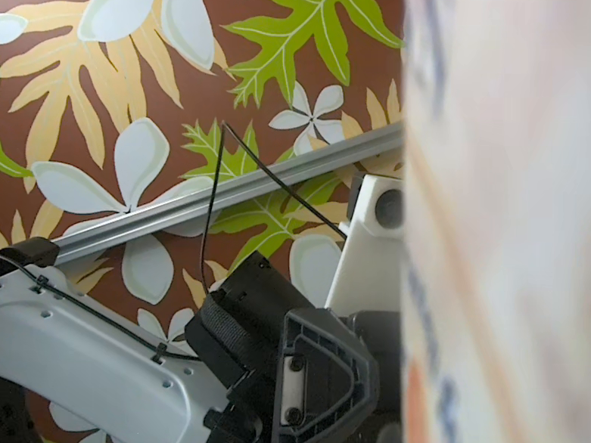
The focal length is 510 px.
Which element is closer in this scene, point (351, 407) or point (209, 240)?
point (351, 407)

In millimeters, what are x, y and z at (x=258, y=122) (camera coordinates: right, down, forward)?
(-44, -125, 692)

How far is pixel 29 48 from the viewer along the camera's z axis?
0.703m

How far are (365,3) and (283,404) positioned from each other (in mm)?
536

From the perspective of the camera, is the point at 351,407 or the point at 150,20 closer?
the point at 351,407

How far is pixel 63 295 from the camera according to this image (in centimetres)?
39.8

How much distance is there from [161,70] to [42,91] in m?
0.146

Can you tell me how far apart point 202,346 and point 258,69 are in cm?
40.6

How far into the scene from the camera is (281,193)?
707 mm

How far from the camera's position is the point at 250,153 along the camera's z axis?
69.3 centimetres

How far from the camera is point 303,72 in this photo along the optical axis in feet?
2.215

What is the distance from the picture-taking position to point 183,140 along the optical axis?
705 millimetres

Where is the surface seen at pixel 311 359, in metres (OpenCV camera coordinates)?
(0.010, 0.060, 0.255)

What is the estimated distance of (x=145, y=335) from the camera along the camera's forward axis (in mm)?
396

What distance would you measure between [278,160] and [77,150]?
0.828 feet

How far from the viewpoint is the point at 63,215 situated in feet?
2.416

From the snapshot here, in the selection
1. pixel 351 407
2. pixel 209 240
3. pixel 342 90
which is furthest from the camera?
pixel 209 240

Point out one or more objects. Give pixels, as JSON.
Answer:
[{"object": "held menu", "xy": [586, 221]}]
